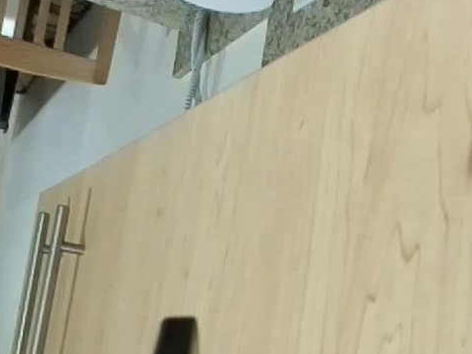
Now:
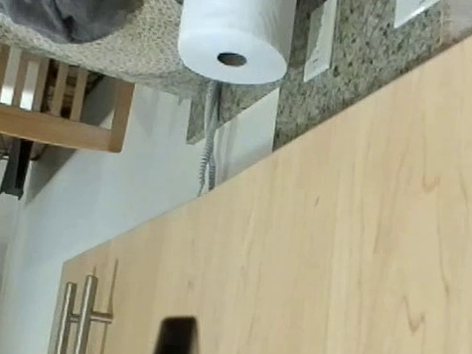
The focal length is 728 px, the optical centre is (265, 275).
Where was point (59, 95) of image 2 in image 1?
[42, 24]
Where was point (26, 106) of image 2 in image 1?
[7, 34]
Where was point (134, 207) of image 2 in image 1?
[120, 142]
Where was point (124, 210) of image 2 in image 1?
[110, 145]
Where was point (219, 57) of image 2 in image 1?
out of view
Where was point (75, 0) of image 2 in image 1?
out of view
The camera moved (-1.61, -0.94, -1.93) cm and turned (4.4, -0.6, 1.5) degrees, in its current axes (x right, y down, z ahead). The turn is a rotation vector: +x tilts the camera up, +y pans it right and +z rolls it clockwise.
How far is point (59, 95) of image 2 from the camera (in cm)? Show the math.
Same point in image 1: (42, 24)
Lens distortion: small
Without the rotation = (42, 24) rotated by (-4.4, 0.6, -1.5) degrees = (50, 91)
Disparity in x = 50 - 59 = -9 px, too small to triangulate
Depth by eye ≈ 177.5 cm
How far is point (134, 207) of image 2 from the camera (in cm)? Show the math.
Same point in image 1: (120, 142)
Lens distortion: small
Without the rotation = (120, 142) rotated by (-4.4, 0.6, -1.5) degrees = (127, 203)
Disparity in x = 127 - 134 = -7 px, too small to triangulate
Depth by eye ≈ 198.6 cm
